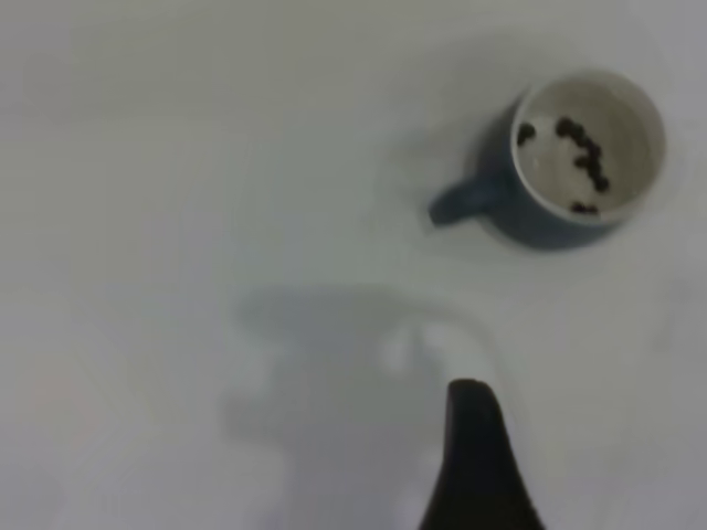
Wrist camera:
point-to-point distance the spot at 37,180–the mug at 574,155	0.339 m
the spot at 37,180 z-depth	0.440 m
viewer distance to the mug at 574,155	0.410 m
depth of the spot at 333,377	0.428 m
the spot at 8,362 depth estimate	0.429 m
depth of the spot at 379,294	0.433 m
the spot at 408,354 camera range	0.429 m
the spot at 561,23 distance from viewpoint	0.447 m
